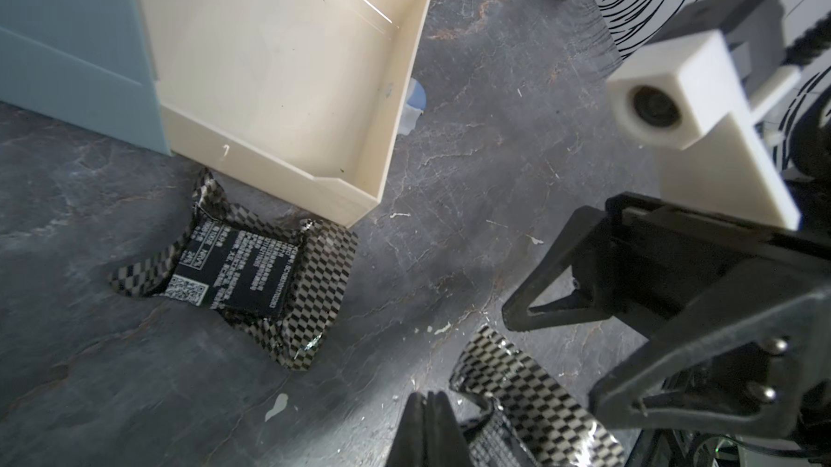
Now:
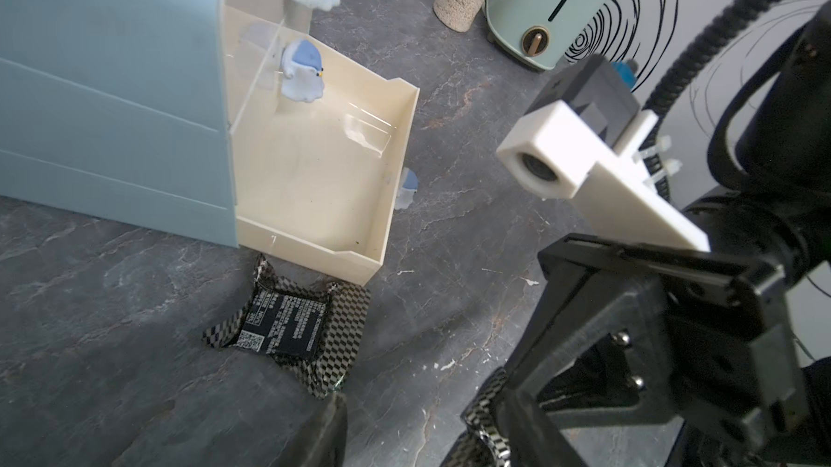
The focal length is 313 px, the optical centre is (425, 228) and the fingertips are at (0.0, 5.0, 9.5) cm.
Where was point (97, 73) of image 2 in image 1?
out of view
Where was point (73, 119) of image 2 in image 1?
out of view
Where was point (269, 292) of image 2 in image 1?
[217, 224]
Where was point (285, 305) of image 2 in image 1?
[240, 244]
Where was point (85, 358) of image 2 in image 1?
out of view
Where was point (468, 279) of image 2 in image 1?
[470, 231]
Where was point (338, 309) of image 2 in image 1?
[314, 254]
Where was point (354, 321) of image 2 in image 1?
[335, 271]
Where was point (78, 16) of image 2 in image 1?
out of view
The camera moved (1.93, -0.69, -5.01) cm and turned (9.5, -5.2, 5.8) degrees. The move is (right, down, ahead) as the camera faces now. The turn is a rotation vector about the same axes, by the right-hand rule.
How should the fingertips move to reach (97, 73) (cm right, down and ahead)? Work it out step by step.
Match in image 1: out of view, so can't triangulate
Depth ~ 10.0 cm
Right of the camera ~ -10.5 cm
Down from the camera ~ -4.7 cm
Offset = (right, down, depth) - fingertips = (-10.5, -4.7, 10.0) - (0.0, 5.0, 9.5) = (-10.5, -9.7, 0.5) cm
Between the fingers? no
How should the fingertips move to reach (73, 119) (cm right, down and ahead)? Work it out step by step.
Match in image 1: out of view, so can't triangulate
Depth ~ 11.6 cm
Right of the camera ~ -13.1 cm
Down from the camera ~ -3.8 cm
Offset = (right, down, depth) - fingertips = (-13.1, -3.8, 11.6) - (0.0, 5.0, 9.5) = (-13.1, -8.8, 2.1) cm
Between the fingers? no
